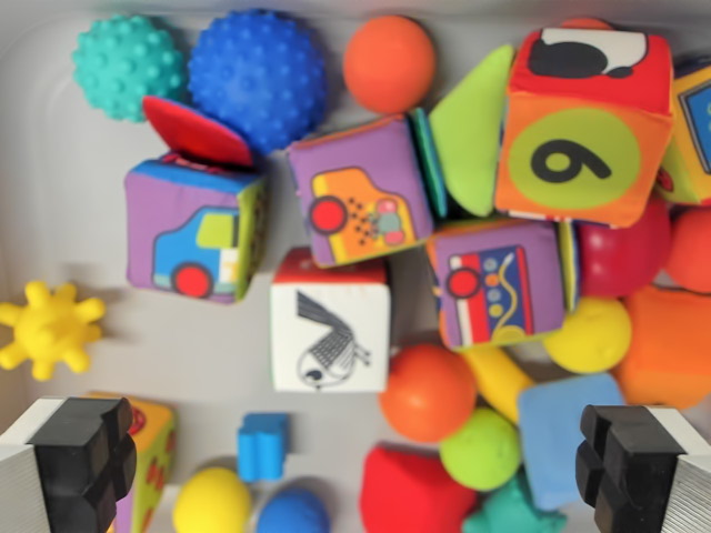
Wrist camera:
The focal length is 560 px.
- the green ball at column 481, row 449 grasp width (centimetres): 6
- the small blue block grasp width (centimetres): 4
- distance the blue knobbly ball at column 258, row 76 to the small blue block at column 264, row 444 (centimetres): 27
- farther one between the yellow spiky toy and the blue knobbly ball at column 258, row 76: yellow spiky toy
